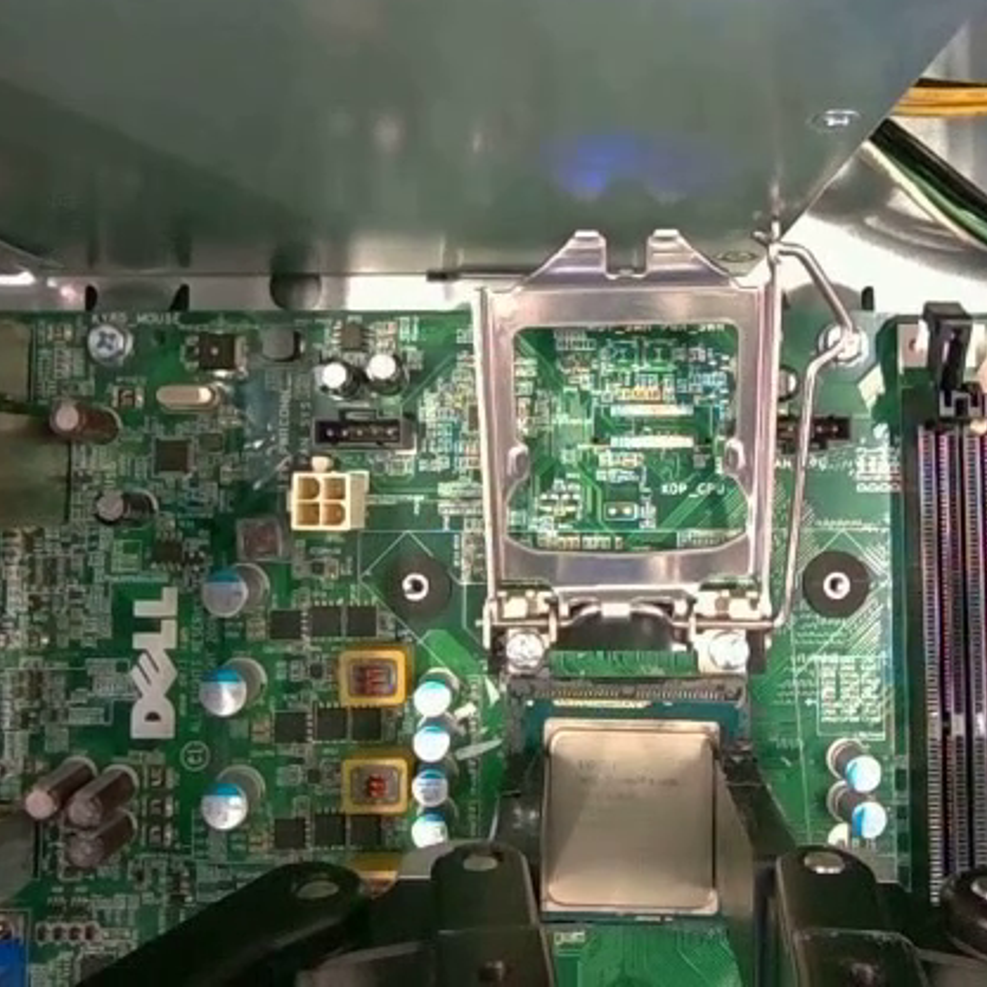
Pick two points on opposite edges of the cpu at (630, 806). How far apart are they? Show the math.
True span ≈ 3.3 cm
Endpoints: (630, 723), (630, 914)
Apparent span = 914 − 723 = 191 px
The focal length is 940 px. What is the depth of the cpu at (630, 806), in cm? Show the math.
Depth = focal length × true span ÷ apparent span = 940 × 3.3 ÷ 191 = 16.2 cm
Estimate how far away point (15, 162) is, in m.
0.12
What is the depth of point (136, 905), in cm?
16.3
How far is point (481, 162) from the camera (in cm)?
11.9
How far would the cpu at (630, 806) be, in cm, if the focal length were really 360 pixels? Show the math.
Depth = focal length × true span ÷ apparent span = 360 × 3.3 ÷ 191 = 6.2 cm
